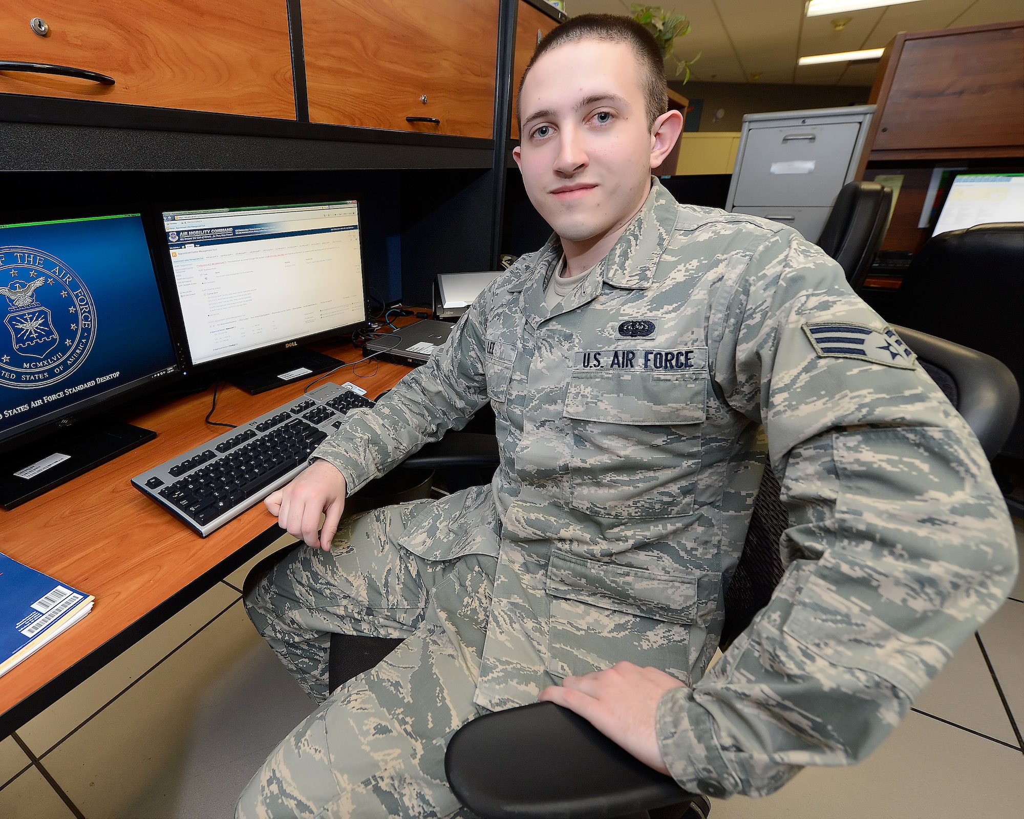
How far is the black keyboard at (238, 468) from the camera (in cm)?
82.8
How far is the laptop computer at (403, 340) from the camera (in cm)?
142.4
